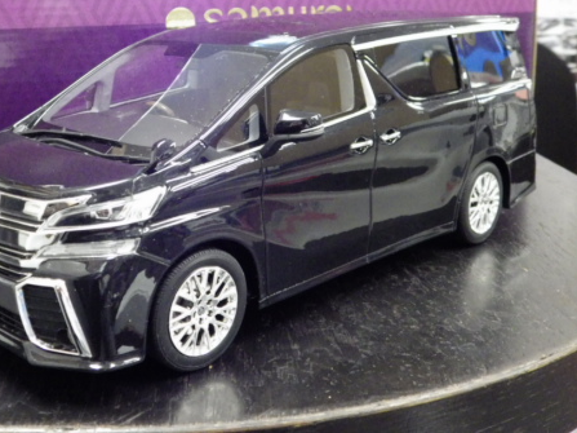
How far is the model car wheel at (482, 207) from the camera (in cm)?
35.6
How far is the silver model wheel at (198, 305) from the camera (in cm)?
24.4
